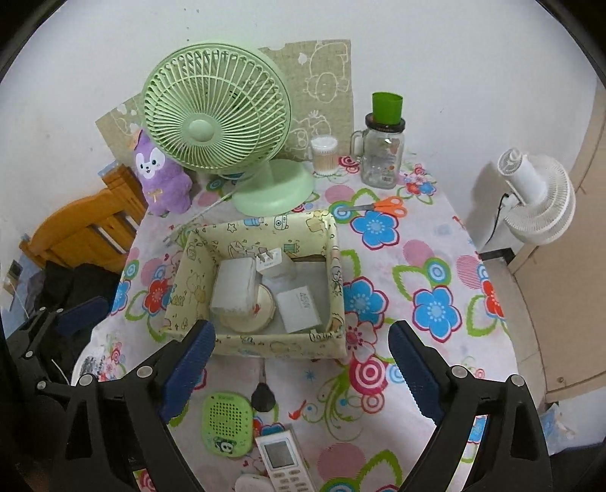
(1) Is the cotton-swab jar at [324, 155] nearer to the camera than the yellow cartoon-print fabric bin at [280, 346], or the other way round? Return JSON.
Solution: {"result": "yellow cartoon-print fabric bin"}
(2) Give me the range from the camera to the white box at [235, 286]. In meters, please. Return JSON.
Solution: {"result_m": 0.295}
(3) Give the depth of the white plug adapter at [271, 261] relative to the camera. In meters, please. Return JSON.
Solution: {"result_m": 0.307}
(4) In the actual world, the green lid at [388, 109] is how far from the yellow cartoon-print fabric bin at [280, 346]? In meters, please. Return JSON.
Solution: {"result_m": 0.372}
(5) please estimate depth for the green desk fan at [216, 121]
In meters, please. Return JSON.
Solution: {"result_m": 0.228}
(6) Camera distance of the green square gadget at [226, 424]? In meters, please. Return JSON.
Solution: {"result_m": 0.232}
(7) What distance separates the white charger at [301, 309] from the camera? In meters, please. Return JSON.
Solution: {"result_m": 0.283}
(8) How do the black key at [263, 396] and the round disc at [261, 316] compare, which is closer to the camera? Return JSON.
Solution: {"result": "black key"}
